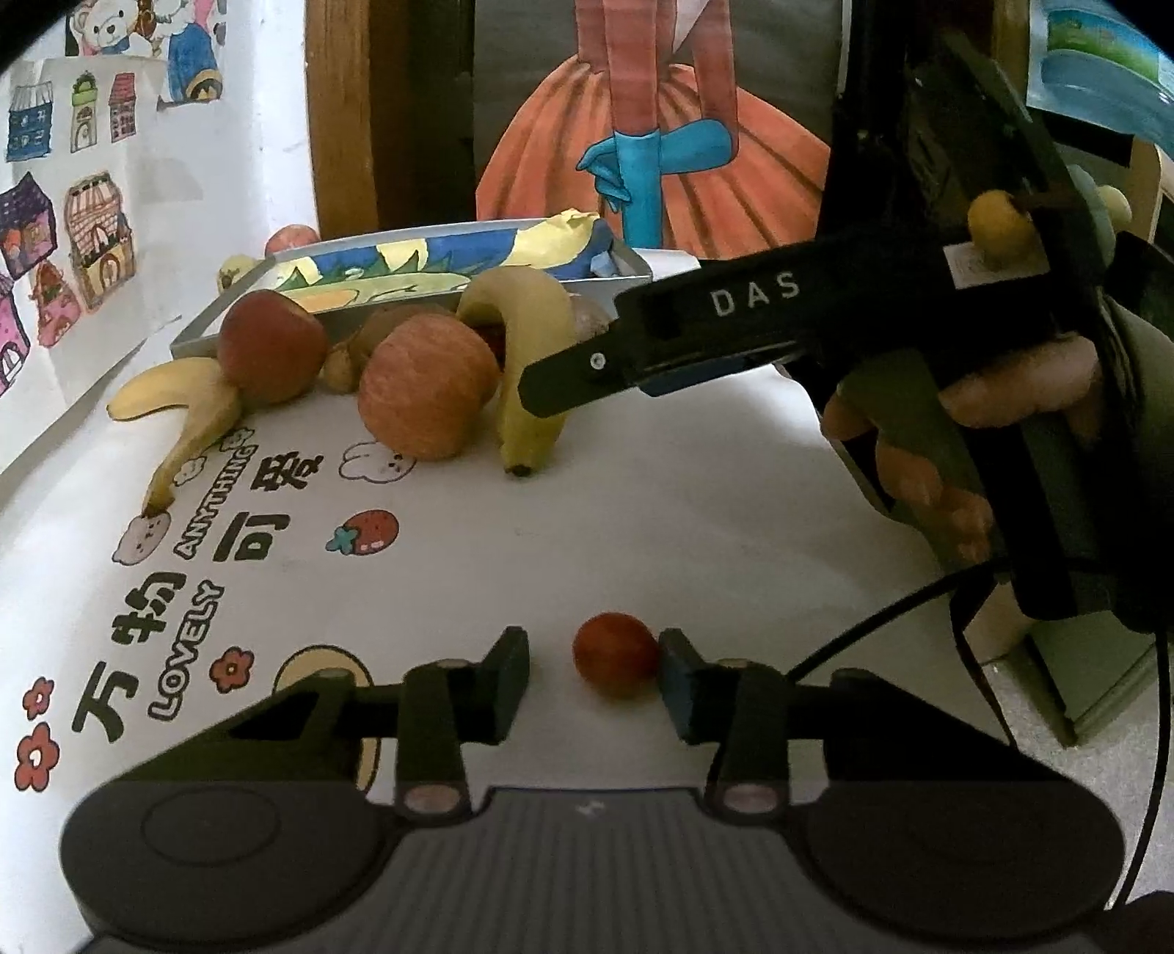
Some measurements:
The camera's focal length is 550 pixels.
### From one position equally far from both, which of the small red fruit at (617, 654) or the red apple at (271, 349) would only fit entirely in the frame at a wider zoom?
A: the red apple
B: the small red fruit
A

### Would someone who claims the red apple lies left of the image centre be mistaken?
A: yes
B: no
B

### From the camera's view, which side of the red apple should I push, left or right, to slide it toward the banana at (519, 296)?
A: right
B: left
B

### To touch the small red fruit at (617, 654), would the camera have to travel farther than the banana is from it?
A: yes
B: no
B

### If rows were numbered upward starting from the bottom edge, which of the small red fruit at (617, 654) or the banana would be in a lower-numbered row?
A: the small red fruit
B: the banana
A

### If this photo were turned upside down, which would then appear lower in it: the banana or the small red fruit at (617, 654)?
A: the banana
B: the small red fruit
A

